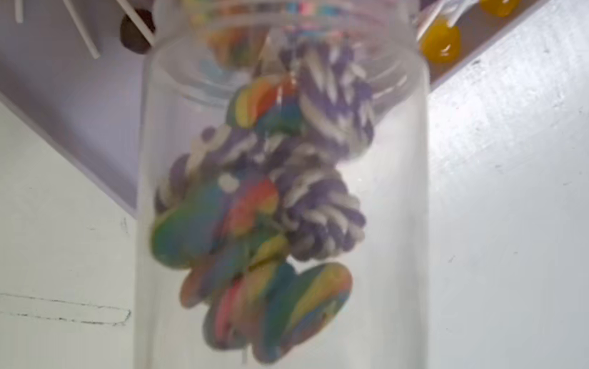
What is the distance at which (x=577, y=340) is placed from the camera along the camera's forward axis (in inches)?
10.71

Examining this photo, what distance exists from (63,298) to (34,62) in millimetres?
112

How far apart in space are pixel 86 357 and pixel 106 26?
0.168 meters

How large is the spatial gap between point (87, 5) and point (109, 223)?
8.9 cm

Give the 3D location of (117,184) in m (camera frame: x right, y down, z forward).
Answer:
(-0.077, 0.000, 0.203)

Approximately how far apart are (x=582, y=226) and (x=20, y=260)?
0.267m

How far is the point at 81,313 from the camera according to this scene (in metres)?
0.237

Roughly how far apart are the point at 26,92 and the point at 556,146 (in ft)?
0.719

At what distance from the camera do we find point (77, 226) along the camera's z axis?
0.213m

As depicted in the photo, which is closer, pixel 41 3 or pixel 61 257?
pixel 41 3

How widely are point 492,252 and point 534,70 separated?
8.5 centimetres

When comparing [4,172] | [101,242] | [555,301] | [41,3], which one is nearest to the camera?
[41,3]

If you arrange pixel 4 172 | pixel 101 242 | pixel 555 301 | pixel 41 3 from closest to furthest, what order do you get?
pixel 41 3
pixel 4 172
pixel 101 242
pixel 555 301

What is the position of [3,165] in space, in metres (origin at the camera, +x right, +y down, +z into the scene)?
(-0.122, -0.007, 0.196)

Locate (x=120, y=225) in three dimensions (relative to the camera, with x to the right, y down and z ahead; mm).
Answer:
(-80, 18, 214)

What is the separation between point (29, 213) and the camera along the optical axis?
20.8 centimetres

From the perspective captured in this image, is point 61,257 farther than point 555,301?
No

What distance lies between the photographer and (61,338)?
0.244 meters

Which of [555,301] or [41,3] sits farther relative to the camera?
[555,301]

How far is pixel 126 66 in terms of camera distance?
0.179 meters

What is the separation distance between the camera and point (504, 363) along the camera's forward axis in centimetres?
27.7

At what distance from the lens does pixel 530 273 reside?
0.804 feet

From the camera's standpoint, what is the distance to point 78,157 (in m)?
0.195
